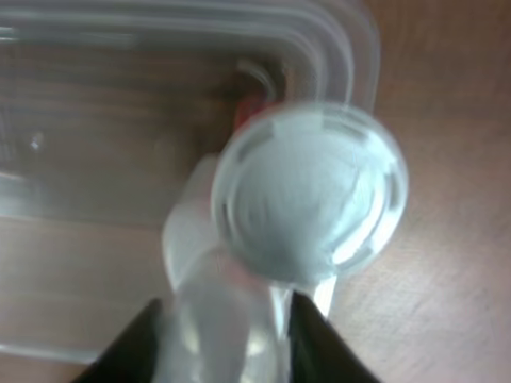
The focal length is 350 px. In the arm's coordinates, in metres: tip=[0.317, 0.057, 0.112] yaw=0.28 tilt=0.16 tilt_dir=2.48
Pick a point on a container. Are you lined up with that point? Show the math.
Container: pixel (56, 102)
Spot straight below the gripper: (232, 188)
Error right in the picture ≈ -0.106 m
Error up in the picture ≈ 0.050 m
Picture right, in the arm's axes = (cos(yaw), sin(yaw)) = (cos(0.28), sin(0.28)) = (0.961, 0.276)
Picture up, in the arm's axes = (-sin(yaw), cos(yaw)) = (-0.276, 0.961)
Move = error right × picture right + error up × picture up = -0.106 × (0.961, 0.276) + 0.050 × (-0.276, 0.961) = (-0.116, 0.019) m
Target = tip + move = (0.317, 0.057) + (-0.116, 0.019) = (0.201, 0.076) m
Length of the move = √((-0.116)² + 0.019²) = 0.118 m
Lined up (within 0.02 m)? 0.118 ≥ 0.02, so no
